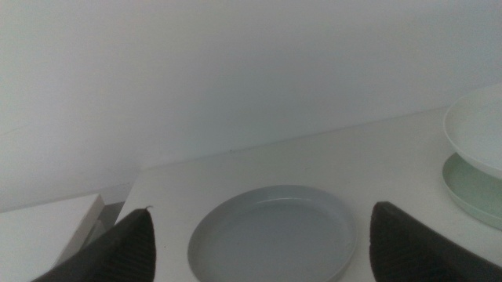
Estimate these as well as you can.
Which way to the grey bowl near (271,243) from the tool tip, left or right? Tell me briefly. That's right.
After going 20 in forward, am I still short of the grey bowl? No
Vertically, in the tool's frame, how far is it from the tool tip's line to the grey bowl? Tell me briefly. Shift 7 in down to line up.
